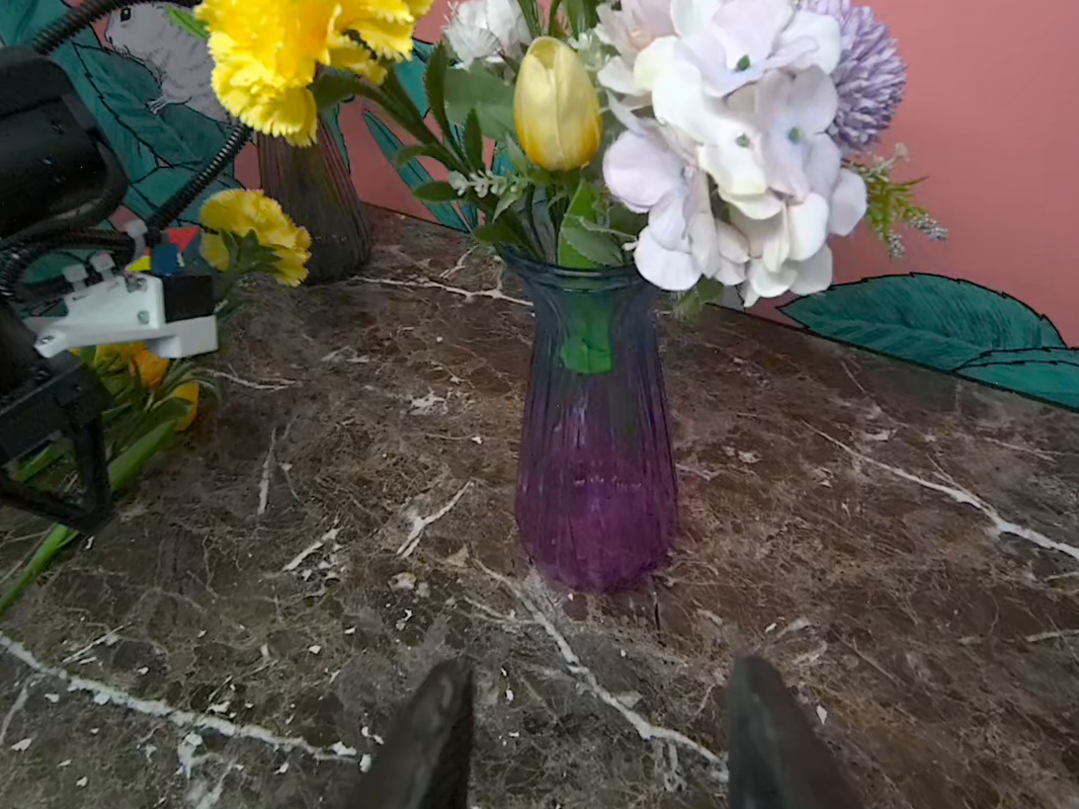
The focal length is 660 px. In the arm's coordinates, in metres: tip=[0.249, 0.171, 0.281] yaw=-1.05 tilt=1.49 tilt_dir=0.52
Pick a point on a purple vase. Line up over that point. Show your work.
Purple vase: pixel (597, 478)
Going straight down, the gripper lands: below the image
Error right in the image ≈ -0.002 m
Error up in the image ≈ 0.214 m
Image right, in the arm's axes = (cos(yaw), sin(yaw)) = (cos(-1.05), sin(-1.05)) = (0.498, -0.867)
Image up, in the arm's axes = (-sin(yaw), cos(yaw)) = (0.867, 0.498)
Move = error right × image right + error up × image up = -0.002 × (0.498, -0.867) + 0.214 × (0.867, 0.498) = (0.185, 0.108) m
Target = tip + move = (0.249, 0.171) + (0.185, 0.108) = (0.434, 0.279) m
Length of the move = √(0.185² + 0.108²) = 0.214 m
Lined up before moving (within 0.02 m)? 0.214 ≥ 0.02, so no
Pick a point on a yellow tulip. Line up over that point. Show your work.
Yellow tulip: pixel (558, 102)
Going straight down, the gripper lands: below the image
Error right in the image ≈ -0.013 m
Error up in the image ≈ 0.179 m
Image right, in the arm's axes = (cos(yaw), sin(yaw)) = (cos(-1.05), sin(-1.05)) = (0.498, -0.867)
Image up, in the arm's axes = (-sin(yaw), cos(yaw)) = (0.867, 0.498)
Move = error right × image right + error up × image up = -0.013 × (0.498, -0.867) + 0.179 × (0.867, 0.498) = (0.149, 0.100) m
Target = tip + move = (0.249, 0.171) + (0.149, 0.100) = (0.398, 0.271) m
Length of the move = √(0.149² + 0.100²) = 0.179 m
Lined up before moving (within 0.02 m)? 0.179 ≥ 0.02, so no
